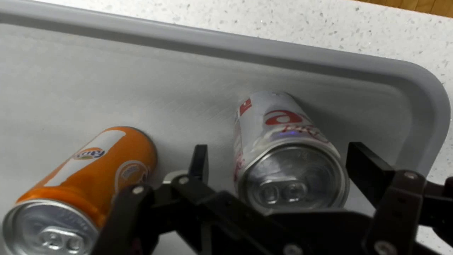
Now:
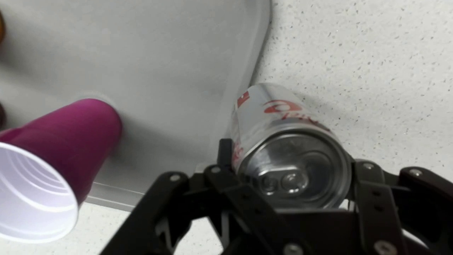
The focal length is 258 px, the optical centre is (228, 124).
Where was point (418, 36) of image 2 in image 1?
out of view
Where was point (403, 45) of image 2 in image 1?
out of view
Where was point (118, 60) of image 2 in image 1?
hidden
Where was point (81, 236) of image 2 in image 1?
out of view
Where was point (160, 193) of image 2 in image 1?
on the gripper
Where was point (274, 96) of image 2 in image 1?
moved
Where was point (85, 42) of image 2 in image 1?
hidden
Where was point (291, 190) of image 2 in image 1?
moved
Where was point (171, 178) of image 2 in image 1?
on the gripper
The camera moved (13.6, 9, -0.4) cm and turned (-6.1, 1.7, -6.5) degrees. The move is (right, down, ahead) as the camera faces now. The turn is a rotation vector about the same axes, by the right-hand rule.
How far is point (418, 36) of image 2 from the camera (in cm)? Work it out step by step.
In image 1: out of view, so can't triangulate
Estimated depth ≈ 23.5 cm
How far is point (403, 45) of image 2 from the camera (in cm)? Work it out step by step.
In image 1: out of view, so can't triangulate
Estimated depth ≈ 23.9 cm
